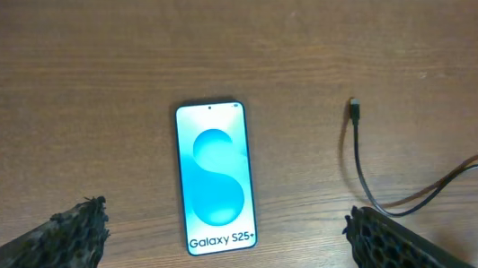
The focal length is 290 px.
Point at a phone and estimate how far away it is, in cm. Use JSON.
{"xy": [211, 125], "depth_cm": 31.2}
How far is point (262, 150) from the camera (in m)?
0.329
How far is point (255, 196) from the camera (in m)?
0.324
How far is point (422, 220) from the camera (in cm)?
35.5
